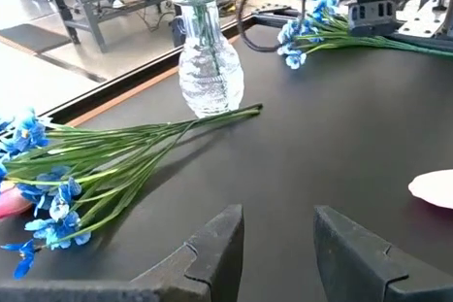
For a person standing where the camera is and facing the same way, which hand, left or right, is farther from the blossom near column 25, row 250? right
Would rotating the camera to the right push the blossom further from the centre of view? yes
